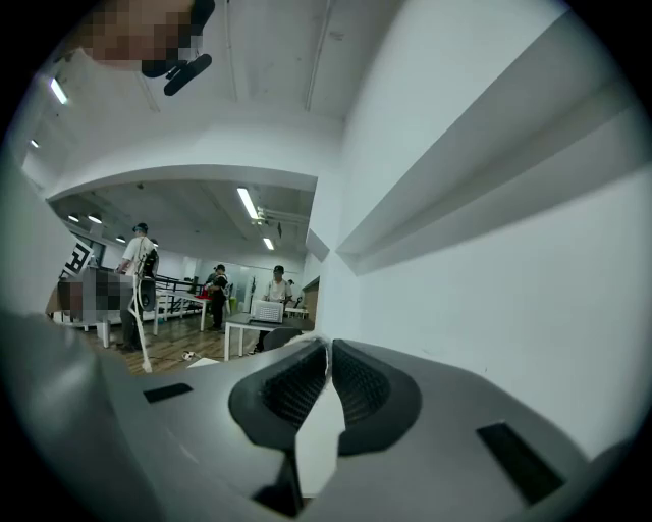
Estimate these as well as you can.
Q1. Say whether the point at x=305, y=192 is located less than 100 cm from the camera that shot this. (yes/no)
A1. No.

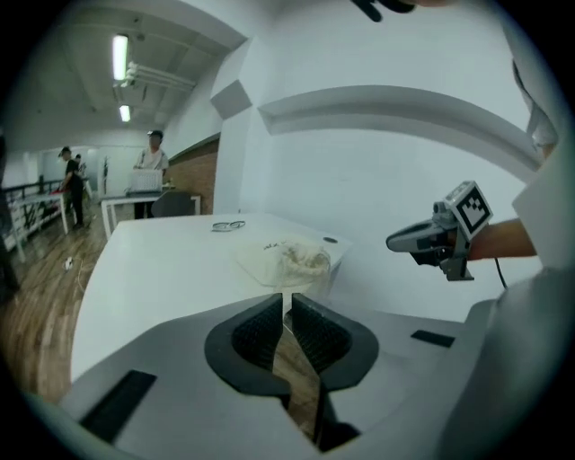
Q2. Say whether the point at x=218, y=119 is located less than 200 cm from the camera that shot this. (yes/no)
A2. Yes.

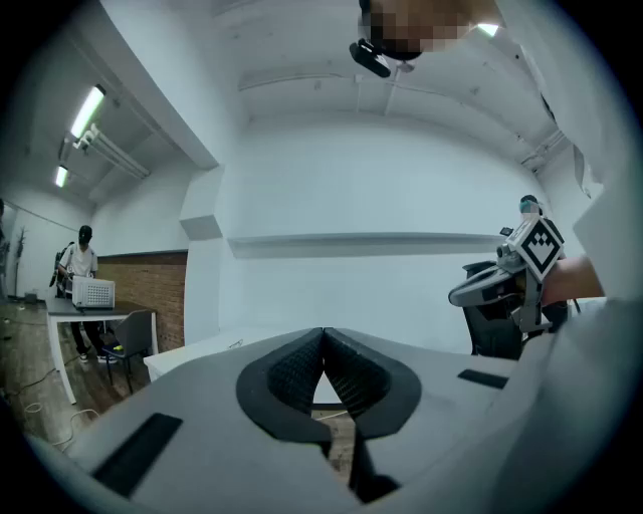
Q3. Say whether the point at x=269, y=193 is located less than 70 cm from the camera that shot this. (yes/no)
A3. No.

